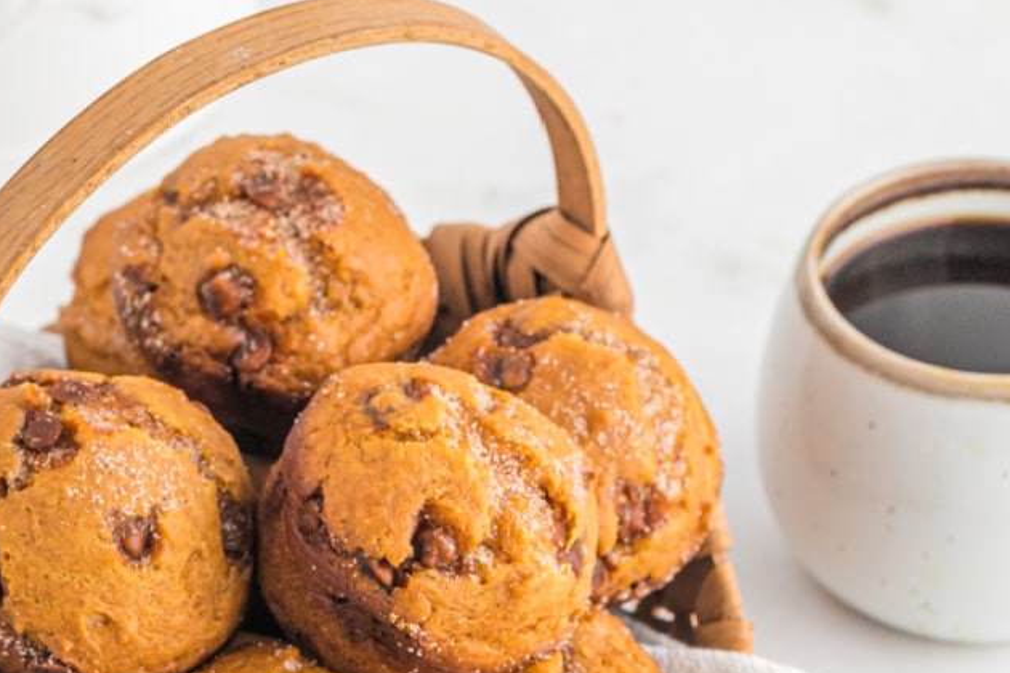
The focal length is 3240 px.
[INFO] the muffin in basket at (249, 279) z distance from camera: 27.4 inches
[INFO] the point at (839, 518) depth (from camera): 31.2 inches
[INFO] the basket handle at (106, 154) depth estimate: 24.4 inches
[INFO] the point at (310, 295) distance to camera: 27.6 inches
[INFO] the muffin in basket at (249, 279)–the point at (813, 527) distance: 7.0 inches
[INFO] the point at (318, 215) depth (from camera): 27.9 inches
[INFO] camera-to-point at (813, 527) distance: 31.6 inches
